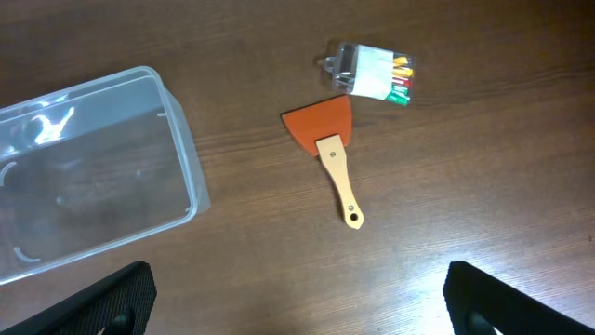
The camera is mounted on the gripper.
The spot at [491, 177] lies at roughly 16.7 inches from the camera.
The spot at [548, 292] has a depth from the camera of 16.0 inches.
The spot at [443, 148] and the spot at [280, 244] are 10.6 inches apart.
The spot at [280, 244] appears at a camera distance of 16.4 inches.
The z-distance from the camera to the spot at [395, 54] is 16.5 inches.
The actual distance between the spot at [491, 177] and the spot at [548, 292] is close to 6.7 inches.
